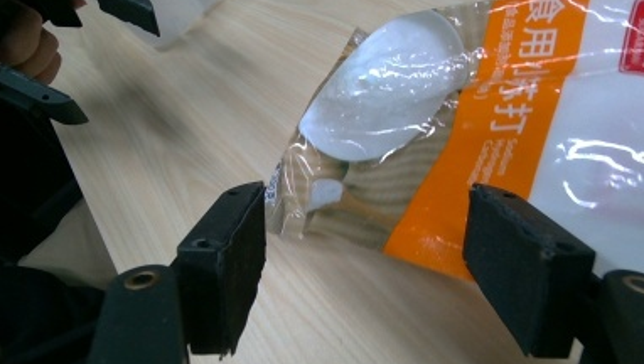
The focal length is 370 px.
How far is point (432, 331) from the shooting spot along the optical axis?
15.1 centimetres

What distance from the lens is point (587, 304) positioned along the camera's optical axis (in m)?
0.065

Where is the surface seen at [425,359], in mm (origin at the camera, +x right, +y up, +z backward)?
(42, -72, -147)

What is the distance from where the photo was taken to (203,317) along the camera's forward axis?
0.071 metres

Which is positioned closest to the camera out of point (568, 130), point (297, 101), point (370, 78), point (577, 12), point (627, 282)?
point (627, 282)

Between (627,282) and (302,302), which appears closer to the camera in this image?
(627,282)

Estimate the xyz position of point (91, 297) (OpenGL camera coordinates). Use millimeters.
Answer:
(-210, -106, -338)

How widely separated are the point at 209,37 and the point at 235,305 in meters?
0.311

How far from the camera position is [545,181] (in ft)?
0.382

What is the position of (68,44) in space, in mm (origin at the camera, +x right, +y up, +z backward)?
(-304, 165, -442)

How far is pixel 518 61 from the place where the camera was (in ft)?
0.495

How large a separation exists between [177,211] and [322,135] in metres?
0.117

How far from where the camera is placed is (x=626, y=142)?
11.0 cm

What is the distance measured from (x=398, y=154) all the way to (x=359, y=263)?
0.187 feet

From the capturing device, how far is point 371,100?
178mm

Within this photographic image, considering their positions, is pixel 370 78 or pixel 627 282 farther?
pixel 370 78

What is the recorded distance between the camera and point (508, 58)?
0.503 feet

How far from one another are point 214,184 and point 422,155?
5.65 inches

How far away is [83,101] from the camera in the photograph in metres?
0.359

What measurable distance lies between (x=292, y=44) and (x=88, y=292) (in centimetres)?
29.1

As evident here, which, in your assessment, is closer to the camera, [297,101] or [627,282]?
[627,282]

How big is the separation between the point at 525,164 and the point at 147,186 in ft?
0.784

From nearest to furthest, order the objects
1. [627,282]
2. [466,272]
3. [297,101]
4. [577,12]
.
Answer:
[627,282] < [466,272] < [577,12] < [297,101]
